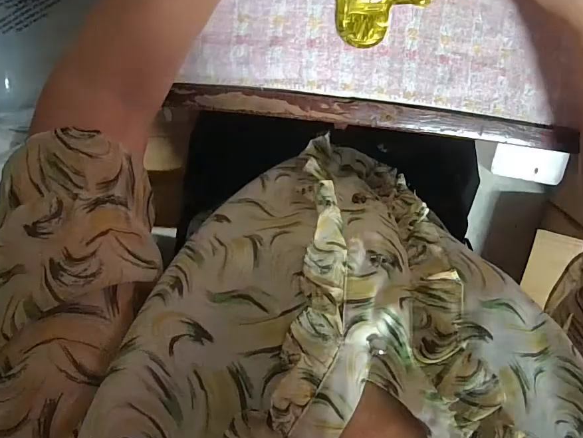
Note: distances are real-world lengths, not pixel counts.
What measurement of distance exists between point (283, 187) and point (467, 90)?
0.586 ft

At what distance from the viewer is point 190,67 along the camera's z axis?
0.31 metres

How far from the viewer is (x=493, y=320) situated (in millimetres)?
219

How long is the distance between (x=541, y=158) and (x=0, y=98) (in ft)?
3.60

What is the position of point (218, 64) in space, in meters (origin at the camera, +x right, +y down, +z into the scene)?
(-0.062, -0.125, 0.316)

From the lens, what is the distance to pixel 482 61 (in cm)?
30.6

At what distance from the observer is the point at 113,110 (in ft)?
0.73

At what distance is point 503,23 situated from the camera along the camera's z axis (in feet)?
0.96

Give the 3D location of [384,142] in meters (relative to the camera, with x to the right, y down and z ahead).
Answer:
(0.104, -0.085, 0.446)

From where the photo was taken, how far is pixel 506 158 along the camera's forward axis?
2.915ft

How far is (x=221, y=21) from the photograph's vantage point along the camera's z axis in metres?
0.30

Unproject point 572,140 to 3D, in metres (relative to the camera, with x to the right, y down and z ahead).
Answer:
(0.274, -0.069, 0.328)

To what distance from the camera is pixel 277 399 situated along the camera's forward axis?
0.543 feet

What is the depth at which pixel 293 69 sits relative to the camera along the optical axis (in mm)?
317
